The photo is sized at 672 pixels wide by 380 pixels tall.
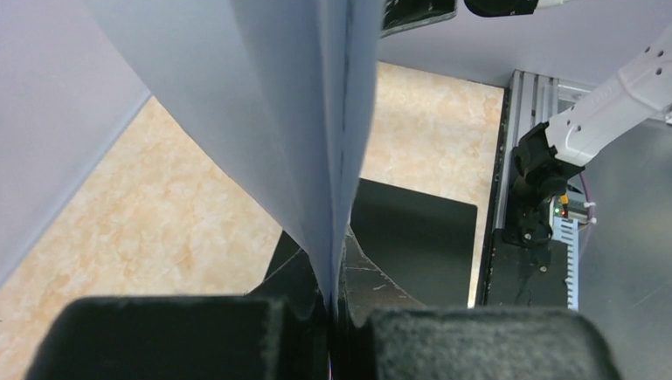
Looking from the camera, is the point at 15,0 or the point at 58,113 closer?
the point at 15,0

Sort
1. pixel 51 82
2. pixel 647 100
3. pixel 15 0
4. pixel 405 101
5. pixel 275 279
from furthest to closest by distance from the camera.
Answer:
pixel 405 101 > pixel 51 82 > pixel 15 0 > pixel 647 100 > pixel 275 279

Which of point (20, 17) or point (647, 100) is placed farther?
point (20, 17)

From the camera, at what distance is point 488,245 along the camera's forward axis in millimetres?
613

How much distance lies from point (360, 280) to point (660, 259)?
2.377 feet

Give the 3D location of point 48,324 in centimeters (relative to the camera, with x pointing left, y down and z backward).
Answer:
(42.8, 20.0, -55.4)

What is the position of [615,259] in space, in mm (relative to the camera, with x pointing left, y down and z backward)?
(-443, 111, -598)

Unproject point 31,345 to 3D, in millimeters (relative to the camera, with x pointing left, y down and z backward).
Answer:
(441, 226, -541)

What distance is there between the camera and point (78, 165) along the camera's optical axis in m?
0.680

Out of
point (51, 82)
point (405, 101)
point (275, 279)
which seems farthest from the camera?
point (405, 101)

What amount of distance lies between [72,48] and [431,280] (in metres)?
0.692

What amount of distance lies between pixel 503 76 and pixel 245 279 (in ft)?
2.276

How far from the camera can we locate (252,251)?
0.612 metres

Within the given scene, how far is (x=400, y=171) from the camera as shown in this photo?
687 millimetres

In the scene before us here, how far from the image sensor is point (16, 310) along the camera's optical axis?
1.857 ft

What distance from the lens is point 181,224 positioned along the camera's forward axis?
0.637 m

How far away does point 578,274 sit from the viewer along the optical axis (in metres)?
0.583

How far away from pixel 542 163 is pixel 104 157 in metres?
0.755

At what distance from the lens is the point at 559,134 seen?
51.2 cm

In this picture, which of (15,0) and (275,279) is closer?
(275,279)

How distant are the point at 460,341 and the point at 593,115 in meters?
0.549

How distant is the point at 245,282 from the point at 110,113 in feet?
1.434

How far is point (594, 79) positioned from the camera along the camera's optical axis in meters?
0.774
